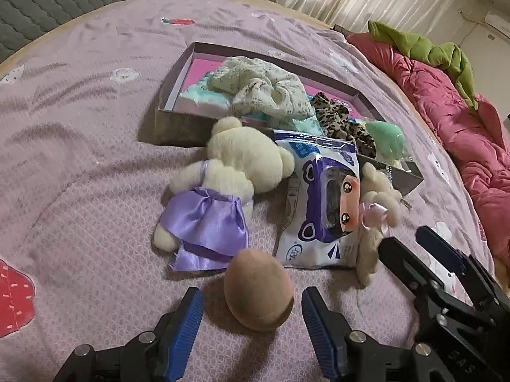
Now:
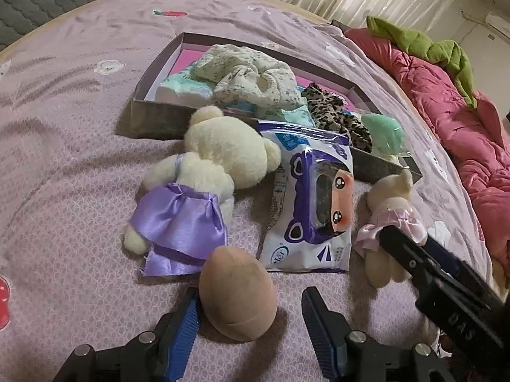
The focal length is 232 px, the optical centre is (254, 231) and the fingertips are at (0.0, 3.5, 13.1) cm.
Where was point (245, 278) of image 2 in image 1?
[266, 277]
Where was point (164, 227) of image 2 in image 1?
[193, 226]
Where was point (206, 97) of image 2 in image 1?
[224, 108]
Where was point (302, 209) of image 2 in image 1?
[314, 211]
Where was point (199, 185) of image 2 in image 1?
[223, 189]
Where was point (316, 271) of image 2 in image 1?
[326, 267]
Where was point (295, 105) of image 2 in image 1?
[306, 116]
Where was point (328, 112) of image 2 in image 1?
[335, 121]
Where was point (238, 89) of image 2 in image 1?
[256, 102]
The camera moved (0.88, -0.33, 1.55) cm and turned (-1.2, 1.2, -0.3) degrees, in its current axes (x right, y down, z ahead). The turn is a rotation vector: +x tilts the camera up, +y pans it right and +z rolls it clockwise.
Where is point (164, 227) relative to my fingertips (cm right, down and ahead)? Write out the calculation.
In image 1: (193, 226)
Lens distortion: too large to triangulate
Depth ≈ 11.3 cm
Right of the camera ≈ -4.6 cm
Down from the camera ≈ -0.2 cm
Offset = (right, down, depth) − fingertips = (-4.6, -0.2, 11.3) − (0.0, 3.5, 13.1) = (-4.6, -3.7, -1.8) cm
Between the fingers? no
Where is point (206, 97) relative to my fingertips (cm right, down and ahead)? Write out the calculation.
In image 1: (224, 108)
Lens distortion: too large to triangulate
Depth ≈ 15.2 cm
Right of the camera ≈ -3.6 cm
Down from the camera ≈ -10.2 cm
Offset = (right, down, depth) − fingertips = (-3.6, -10.2, 15.2) − (0.0, 3.5, 13.1) = (-3.6, -13.7, 2.1) cm
Between the fingers? no
